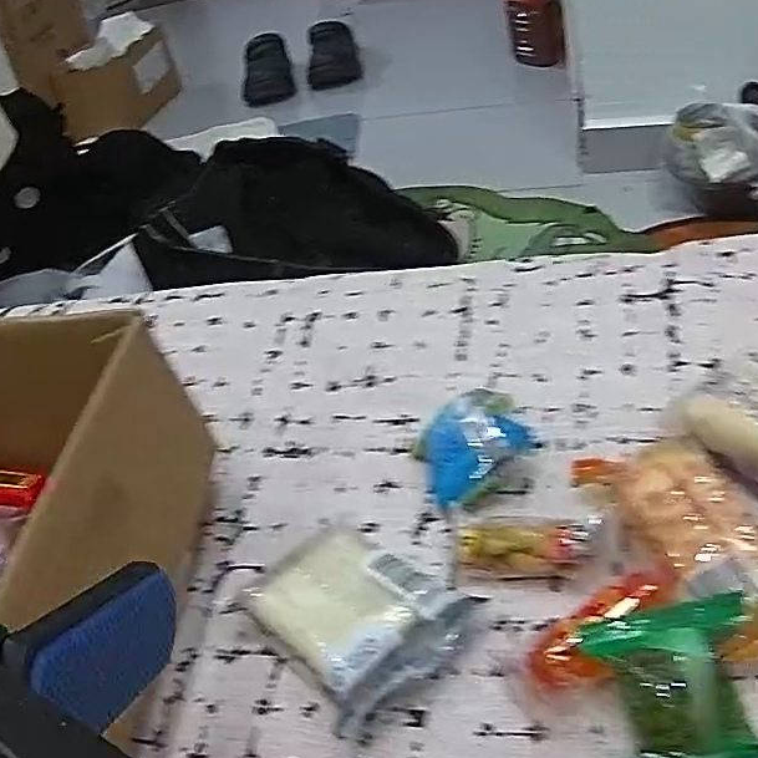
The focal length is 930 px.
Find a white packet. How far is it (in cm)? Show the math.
Pixel: (347, 612)
Edges: (298, 664), (420, 570)
Apparent span = sqrt((420 - 298)^2 + (664 - 570)^2) = 154 px
Actual span ≈ 5.4 cm
Distance from the camera = focal length * actual span / apparent span = 930 * 5.4 / 154 = 32.6 cm
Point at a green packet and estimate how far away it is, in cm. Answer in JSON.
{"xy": [677, 693], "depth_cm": 25.3}
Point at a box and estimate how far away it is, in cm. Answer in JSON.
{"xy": [123, 451], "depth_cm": 31.5}
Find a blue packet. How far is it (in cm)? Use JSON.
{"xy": [478, 444], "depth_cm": 36.1}
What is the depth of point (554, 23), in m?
1.705
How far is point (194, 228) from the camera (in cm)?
107.1
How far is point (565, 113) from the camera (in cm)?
161.5
